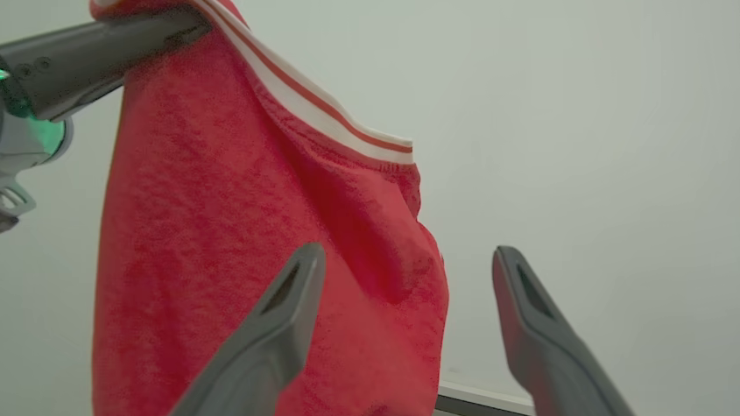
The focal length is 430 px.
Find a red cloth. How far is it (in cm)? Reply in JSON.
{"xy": [253, 175], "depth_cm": 16.8}
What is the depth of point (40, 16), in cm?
52.4
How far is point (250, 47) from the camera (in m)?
0.160
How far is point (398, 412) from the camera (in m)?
0.200
